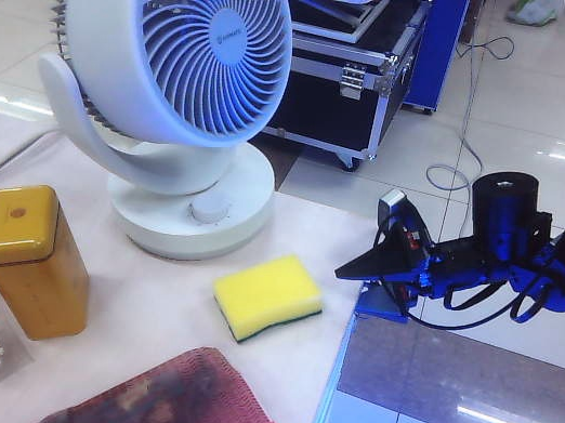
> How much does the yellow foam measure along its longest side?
10.3cm
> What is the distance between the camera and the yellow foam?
52.0cm
